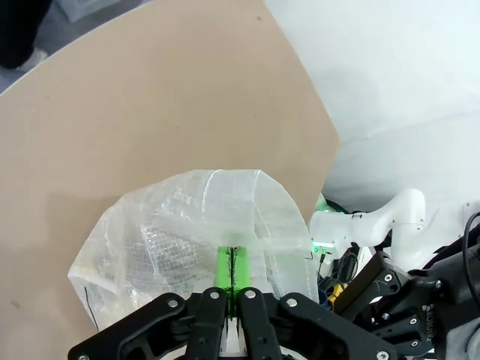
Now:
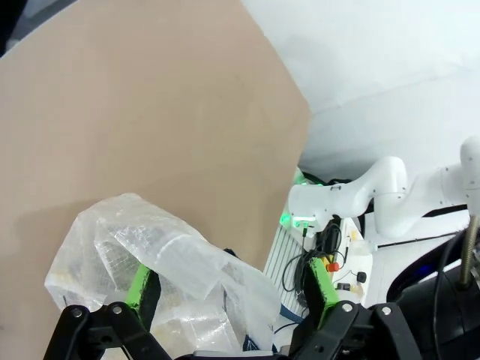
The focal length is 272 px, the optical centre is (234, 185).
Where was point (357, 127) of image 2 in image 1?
[382, 160]
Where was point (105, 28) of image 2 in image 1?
[151, 38]
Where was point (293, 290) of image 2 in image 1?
hidden
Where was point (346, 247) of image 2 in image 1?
hidden
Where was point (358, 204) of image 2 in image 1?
[377, 233]
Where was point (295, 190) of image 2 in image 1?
[317, 216]
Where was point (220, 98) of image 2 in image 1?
[253, 117]
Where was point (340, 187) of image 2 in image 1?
[361, 216]
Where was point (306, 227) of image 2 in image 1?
[324, 253]
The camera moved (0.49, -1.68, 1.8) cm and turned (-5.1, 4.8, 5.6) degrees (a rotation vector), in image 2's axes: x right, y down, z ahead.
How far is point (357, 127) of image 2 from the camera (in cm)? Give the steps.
In image 1: (382, 160)
Lens distortion: too large to triangulate
Depth by eye ≈ 142.2 cm
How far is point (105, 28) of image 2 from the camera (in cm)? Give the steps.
In image 1: (151, 38)
Lens distortion: too large to triangulate
Depth by eye ≈ 32.4 cm
